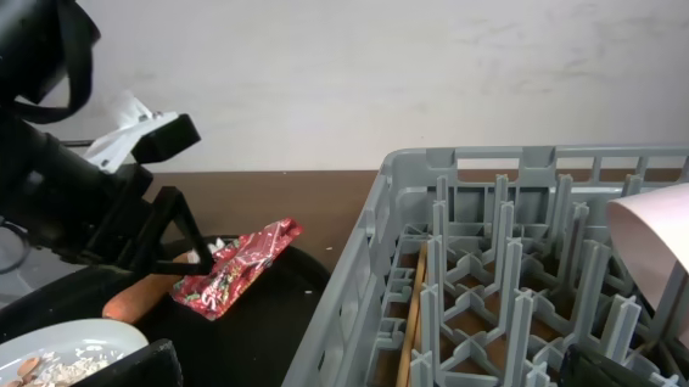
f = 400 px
The distance between the lens and the red snack wrapper is 36.8 centimetres.
The longest side of the red snack wrapper is approximately 11.8 centimetres.
